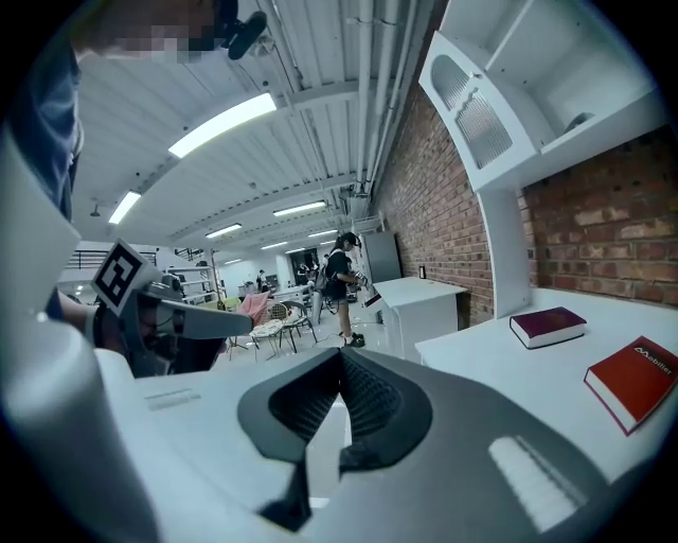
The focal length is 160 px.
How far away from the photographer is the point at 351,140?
6.493 feet

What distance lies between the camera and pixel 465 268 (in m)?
1.01

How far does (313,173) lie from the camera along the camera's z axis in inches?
105.26

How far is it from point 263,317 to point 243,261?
271.0cm

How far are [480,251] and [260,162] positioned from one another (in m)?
2.88

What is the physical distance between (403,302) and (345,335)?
117.6cm

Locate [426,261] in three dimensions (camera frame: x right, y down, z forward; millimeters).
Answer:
(941, -74, 1649)

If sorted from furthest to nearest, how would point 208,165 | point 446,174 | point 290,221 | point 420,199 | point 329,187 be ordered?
point 290,221 > point 329,187 > point 208,165 > point 420,199 > point 446,174

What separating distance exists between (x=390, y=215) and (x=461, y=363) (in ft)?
8.58

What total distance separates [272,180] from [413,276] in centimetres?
289.5

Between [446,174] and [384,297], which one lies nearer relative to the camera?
[446,174]

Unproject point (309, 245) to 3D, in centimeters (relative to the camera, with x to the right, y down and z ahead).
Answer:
(-83.2, -60.1, 418.2)

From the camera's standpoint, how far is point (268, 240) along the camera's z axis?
4.22 m

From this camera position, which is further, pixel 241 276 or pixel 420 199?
pixel 241 276

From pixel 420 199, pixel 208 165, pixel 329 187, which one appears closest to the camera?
pixel 420 199

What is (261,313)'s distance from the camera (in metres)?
2.47

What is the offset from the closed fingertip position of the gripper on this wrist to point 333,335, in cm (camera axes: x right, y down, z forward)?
(-11.8, 100.0, 227.8)

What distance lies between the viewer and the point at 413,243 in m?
1.91

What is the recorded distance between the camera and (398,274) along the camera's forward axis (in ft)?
8.19

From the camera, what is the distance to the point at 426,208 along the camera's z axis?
4.603ft

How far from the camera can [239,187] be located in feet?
8.16

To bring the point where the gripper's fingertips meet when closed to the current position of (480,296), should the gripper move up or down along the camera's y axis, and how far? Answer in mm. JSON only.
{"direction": "down", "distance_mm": 140}

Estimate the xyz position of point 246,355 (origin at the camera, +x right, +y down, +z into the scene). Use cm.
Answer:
(-141.8, 131.2, 201.9)

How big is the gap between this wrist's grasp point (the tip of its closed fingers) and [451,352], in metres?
0.50

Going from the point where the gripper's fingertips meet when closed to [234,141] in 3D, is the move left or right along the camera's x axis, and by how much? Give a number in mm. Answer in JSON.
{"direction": "left", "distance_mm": 1336}

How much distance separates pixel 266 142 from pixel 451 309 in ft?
9.00
